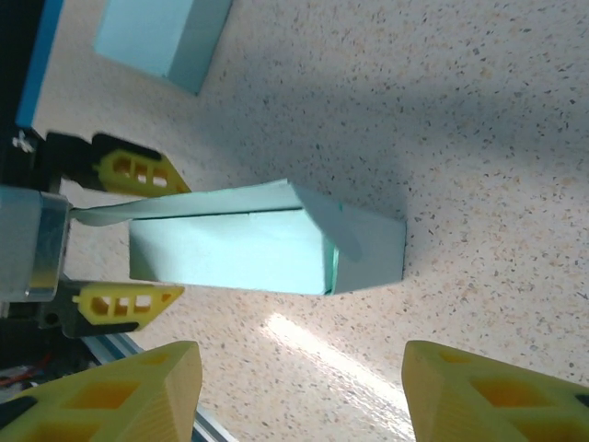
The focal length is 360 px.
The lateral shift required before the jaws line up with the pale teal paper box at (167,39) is 12.3 cm to the left.
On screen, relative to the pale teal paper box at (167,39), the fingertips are lower.
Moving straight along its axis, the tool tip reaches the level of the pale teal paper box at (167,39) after 30.7 cm.
